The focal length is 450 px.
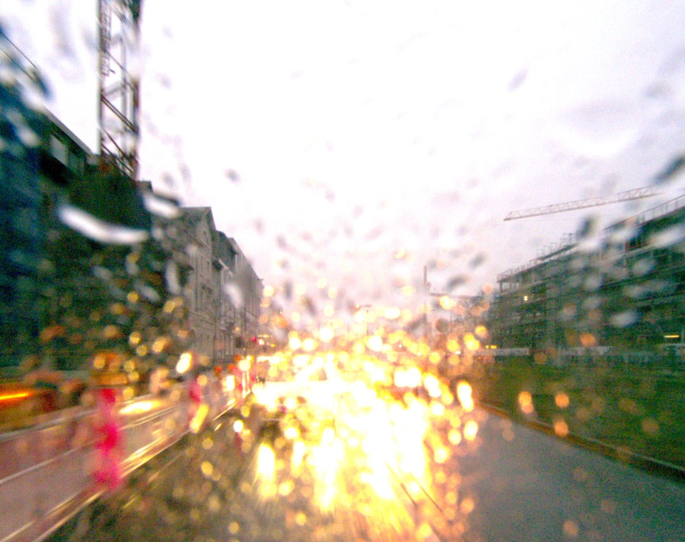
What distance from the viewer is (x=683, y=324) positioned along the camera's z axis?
193 ft

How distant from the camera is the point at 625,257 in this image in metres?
71.3

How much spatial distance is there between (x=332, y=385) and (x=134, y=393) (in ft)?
15.2

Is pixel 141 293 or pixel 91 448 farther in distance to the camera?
pixel 141 293

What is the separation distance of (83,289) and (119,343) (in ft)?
4.51

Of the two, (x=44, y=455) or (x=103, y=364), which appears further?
(x=103, y=364)

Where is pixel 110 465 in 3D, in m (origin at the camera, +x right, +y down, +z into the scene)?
(-2.30, 1.88, 3.96)

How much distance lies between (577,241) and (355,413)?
261 ft

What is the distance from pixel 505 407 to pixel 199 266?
32.8m

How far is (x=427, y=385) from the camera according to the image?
21.1 metres

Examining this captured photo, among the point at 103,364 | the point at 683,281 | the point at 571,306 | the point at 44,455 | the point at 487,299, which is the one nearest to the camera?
the point at 44,455

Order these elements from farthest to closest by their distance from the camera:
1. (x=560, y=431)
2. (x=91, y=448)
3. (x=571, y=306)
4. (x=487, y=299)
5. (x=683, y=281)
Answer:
1. (x=571, y=306)
2. (x=683, y=281)
3. (x=487, y=299)
4. (x=560, y=431)
5. (x=91, y=448)

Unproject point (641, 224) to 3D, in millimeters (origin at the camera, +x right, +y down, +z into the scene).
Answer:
(40674, -5587, 67539)

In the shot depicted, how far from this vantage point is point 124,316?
31.5 ft

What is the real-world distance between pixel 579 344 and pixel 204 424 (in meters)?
77.0

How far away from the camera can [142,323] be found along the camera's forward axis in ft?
31.9

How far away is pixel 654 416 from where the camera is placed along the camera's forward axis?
10.7 m

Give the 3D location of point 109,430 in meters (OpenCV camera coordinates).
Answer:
(-2.31, 1.55, 4.03)

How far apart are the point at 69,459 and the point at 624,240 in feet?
286

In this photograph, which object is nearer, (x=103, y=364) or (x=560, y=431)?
(x=560, y=431)

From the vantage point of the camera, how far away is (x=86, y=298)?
9324mm

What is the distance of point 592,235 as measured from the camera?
255 feet

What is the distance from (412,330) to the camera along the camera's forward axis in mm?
46642
